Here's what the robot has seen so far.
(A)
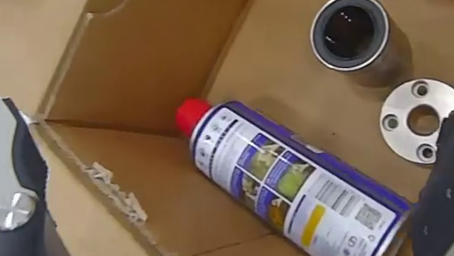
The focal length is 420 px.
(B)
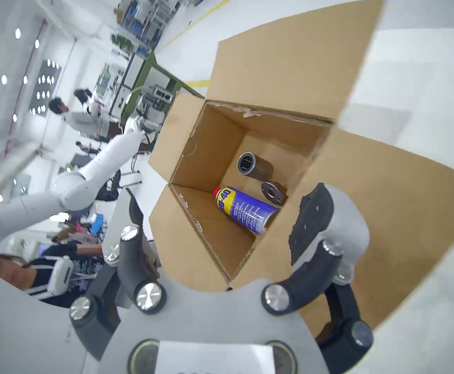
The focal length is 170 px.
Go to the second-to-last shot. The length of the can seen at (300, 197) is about 169 mm.
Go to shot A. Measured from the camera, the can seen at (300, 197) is 268 mm away.
